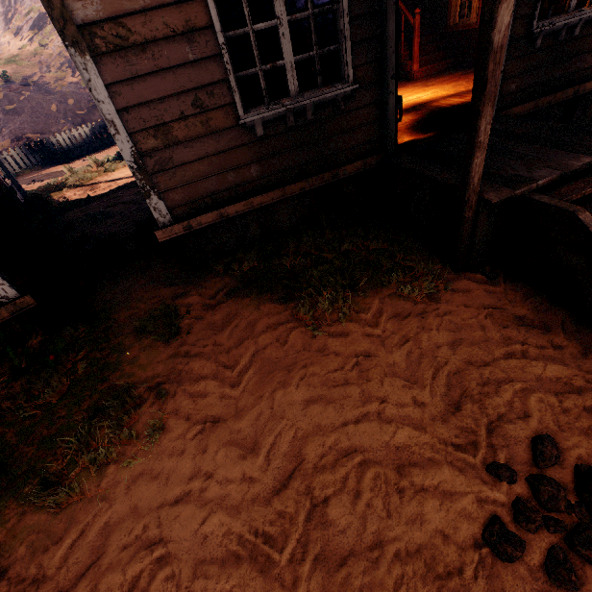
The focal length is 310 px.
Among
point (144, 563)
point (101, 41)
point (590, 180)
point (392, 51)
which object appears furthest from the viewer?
point (392, 51)

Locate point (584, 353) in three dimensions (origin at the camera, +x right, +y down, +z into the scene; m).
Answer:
(2.45, 0.49, 2.63)

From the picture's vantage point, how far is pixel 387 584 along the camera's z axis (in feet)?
5.53

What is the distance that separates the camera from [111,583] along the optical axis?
1.81m

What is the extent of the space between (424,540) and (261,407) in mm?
1364

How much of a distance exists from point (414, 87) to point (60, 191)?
10866 millimetres

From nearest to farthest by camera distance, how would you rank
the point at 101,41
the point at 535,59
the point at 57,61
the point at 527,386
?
the point at 527,386 → the point at 101,41 → the point at 535,59 → the point at 57,61

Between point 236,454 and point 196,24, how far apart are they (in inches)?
152

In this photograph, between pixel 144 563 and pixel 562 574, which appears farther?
pixel 144 563

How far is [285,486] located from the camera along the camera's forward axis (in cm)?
207

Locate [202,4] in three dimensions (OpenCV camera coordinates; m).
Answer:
(-0.88, -2.72, 2.90)

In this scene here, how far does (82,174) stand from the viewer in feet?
35.5

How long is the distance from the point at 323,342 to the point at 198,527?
1665 mm

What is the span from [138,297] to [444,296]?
3776mm

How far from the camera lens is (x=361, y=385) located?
2.52 m

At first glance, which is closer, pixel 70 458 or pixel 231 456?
pixel 231 456

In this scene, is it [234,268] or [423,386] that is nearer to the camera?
[423,386]

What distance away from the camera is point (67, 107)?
16.9 metres

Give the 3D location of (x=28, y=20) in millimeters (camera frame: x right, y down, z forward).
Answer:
(-19179, -19677, 22100)

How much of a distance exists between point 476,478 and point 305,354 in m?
1.52

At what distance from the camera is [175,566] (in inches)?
72.5

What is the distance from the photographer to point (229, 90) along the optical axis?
10.9 ft

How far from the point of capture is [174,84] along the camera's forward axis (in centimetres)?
314
